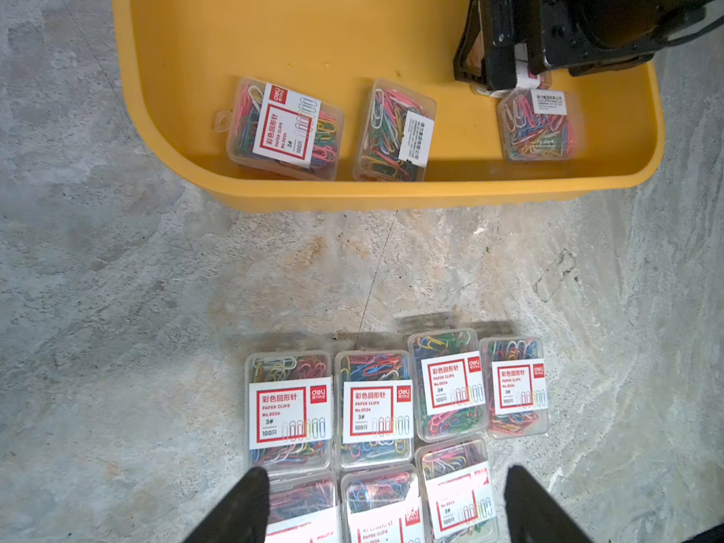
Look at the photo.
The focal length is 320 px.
**how much further does the gripper need to advance to be level with the paper clips at (449, 384)
1: 0.209 metres
2: 0.113 metres**
2: 0.113 metres

**Is the target, the paper clips at (449, 384), left or right of where the fingers are?
1: left
2: right**
2: right

